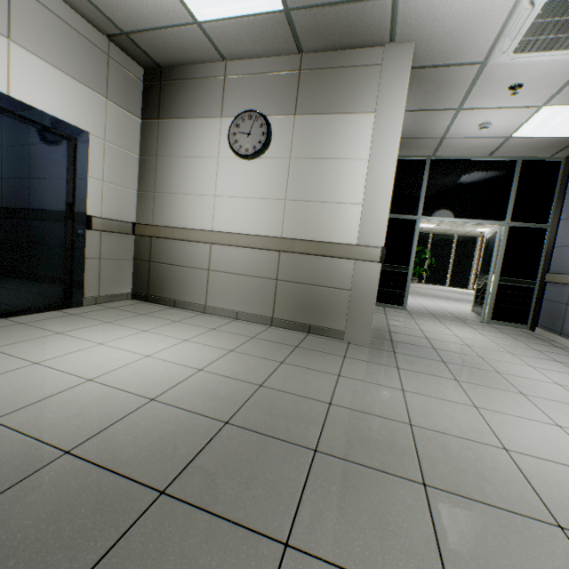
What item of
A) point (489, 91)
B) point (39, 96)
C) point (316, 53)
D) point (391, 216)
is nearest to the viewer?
point (39, 96)

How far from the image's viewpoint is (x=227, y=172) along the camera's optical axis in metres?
3.74

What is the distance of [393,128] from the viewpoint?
3.09m

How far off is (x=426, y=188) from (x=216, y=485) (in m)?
6.51

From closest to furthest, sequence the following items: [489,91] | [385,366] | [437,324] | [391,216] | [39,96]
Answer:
[385,366] < [39,96] < [489,91] < [437,324] < [391,216]

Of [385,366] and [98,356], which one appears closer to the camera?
[98,356]

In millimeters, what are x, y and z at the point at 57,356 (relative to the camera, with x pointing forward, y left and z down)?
(2133, 1703, 543)

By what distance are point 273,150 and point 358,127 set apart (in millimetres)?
1034

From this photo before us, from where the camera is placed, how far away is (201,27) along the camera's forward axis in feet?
10.2

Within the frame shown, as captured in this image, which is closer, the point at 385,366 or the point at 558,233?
the point at 385,366

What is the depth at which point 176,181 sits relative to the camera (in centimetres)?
398

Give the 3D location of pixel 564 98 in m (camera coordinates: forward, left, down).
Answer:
(3.60, -3.55, -2.36)

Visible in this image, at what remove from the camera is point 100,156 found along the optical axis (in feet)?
11.8

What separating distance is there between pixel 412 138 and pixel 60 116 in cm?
532

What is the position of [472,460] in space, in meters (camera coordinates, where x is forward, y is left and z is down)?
(1.49, -0.98, 0.92)

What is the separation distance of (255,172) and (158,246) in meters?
1.79

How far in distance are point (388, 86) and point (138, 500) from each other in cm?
394

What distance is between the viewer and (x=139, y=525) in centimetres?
96

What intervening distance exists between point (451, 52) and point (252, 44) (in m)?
2.20

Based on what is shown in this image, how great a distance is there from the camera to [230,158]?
12.2 feet

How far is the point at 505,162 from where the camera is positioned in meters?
5.57

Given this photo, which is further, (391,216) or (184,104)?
(391,216)

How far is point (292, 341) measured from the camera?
314cm
